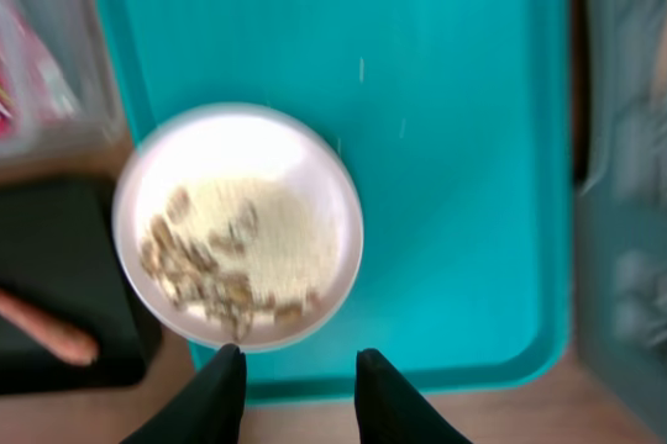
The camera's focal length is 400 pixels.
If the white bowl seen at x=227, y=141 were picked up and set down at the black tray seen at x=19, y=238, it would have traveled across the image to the left.
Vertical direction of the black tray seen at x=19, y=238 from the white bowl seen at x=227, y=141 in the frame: down
